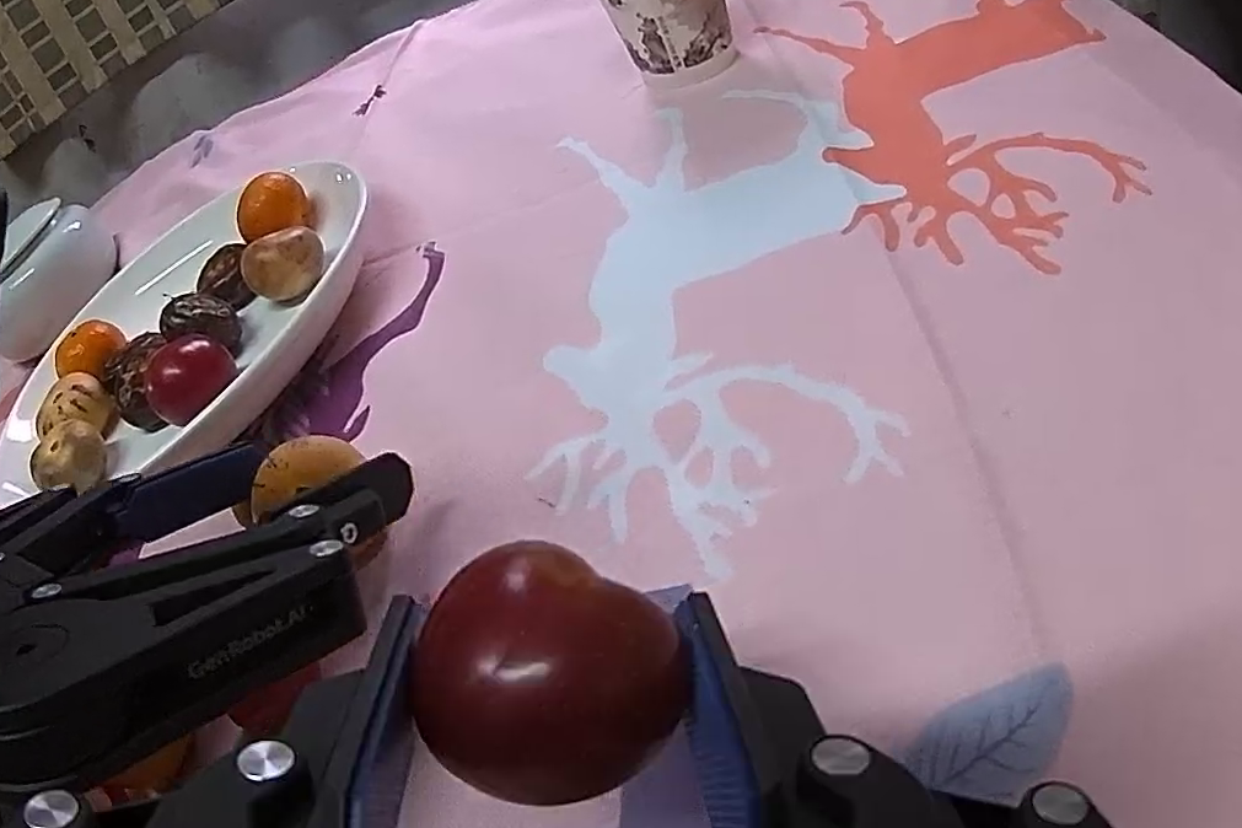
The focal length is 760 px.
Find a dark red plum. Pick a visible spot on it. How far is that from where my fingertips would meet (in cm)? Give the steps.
Where the fingertips would meet: at (560, 633), depth ≈ 12.9 cm
Dark red plum: at (547, 672), depth ≈ 9.5 cm
Forward = object depth − fingertip depth = 9.5 − 12.9 = -3.4 cm
Right of the fingertips ≈ -0.2 cm
Down from the fingertips ≈ -0.4 cm
Total distance = √(forward² + right² + down²) = √((-3.4)² + (-0.2)² + (-0.4)²) = 3.4 cm
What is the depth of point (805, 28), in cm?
33.6
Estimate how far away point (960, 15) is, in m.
0.279
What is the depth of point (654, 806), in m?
0.151
